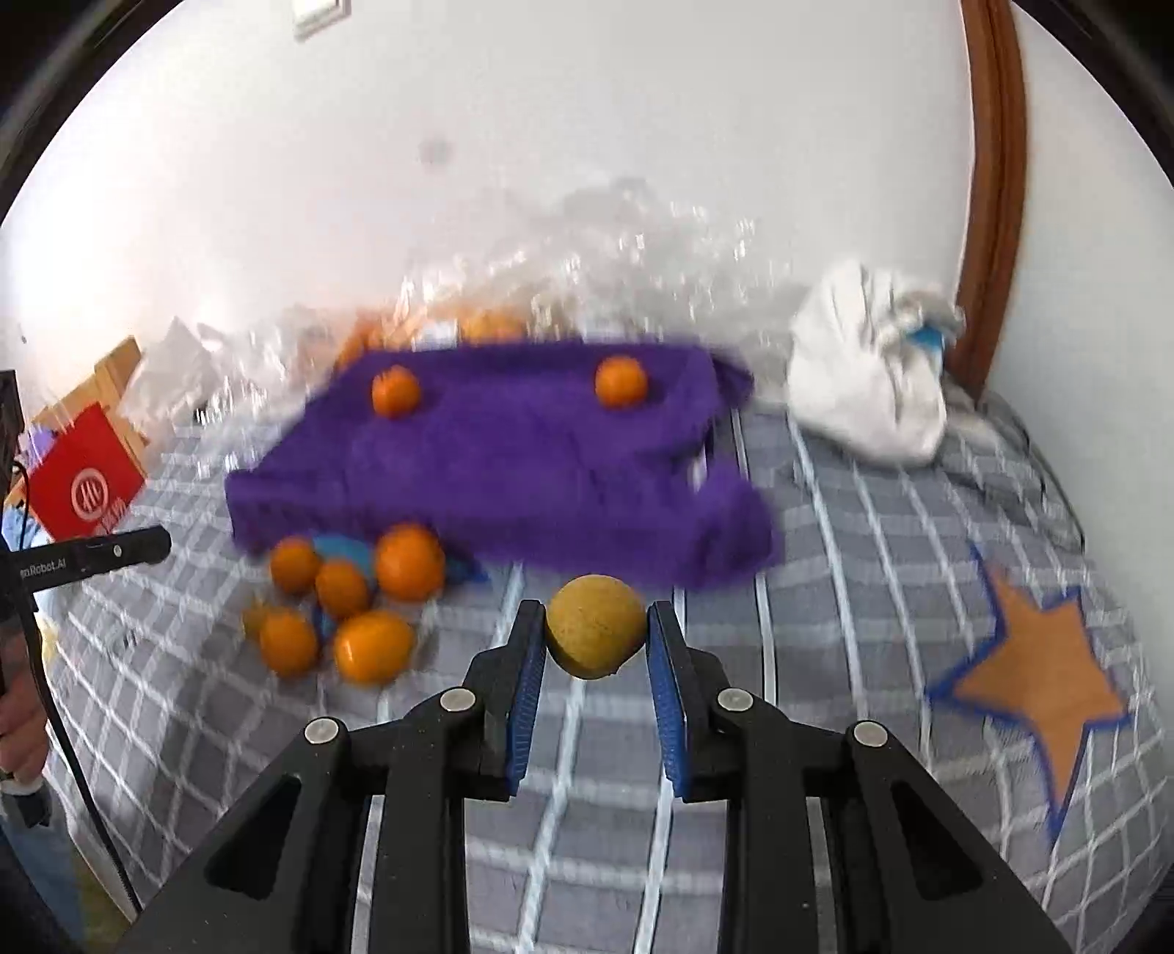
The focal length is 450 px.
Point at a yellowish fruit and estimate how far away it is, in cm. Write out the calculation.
Pixel: (596, 621)
Opposite edges: (559, 590), (627, 659)
Span in pixels = √((627 - 559)² + (659 - 590)²) = 97 px
True span ≈ 2.6 cm
Distance = focal length × true span / span in pixels = 450 × 2.6 / 97 = 12.1 cm
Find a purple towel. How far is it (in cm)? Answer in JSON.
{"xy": [511, 459], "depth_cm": 30.5}
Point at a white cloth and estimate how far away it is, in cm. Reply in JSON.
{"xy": [862, 385], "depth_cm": 25.6}
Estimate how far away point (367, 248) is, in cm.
46.3
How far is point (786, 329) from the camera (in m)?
0.40
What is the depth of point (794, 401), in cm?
30.4
